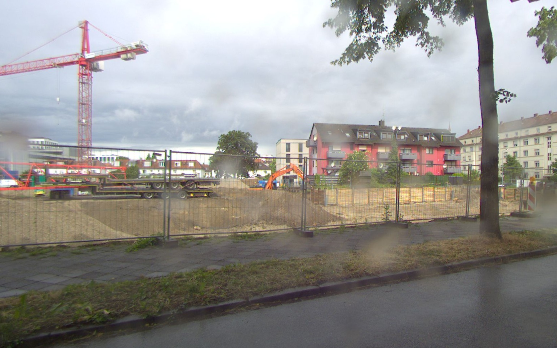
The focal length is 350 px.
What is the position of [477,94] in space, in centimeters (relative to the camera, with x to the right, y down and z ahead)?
(461, -178, 789)

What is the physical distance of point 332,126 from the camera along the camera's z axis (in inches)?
3016

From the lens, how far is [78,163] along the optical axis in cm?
3297

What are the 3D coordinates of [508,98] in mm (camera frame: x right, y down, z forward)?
(5075, -1610, 7472)

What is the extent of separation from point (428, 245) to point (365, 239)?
1607 mm

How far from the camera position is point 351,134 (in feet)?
243

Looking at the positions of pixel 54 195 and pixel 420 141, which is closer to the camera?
pixel 54 195

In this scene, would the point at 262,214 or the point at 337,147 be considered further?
the point at 337,147

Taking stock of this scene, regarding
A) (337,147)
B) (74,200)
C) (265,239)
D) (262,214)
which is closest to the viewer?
(265,239)

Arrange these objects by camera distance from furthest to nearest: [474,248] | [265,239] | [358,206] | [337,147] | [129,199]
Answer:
[337,147]
[358,206]
[129,199]
[265,239]
[474,248]

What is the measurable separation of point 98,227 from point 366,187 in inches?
1619

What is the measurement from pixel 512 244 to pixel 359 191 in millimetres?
46906

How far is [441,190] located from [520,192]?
5144 cm

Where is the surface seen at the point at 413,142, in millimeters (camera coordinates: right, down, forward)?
(30142, -6772, 77153)

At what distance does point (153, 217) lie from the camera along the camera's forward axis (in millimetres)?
29675

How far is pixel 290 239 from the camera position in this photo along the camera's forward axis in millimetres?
8418

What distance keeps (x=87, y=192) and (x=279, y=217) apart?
19.3 meters

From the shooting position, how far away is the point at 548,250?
294 inches

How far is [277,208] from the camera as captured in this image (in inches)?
1321

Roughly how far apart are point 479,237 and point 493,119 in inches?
102

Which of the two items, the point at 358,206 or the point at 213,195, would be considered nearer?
the point at 213,195

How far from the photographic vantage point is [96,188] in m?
30.1

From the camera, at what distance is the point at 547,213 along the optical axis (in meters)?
13.6
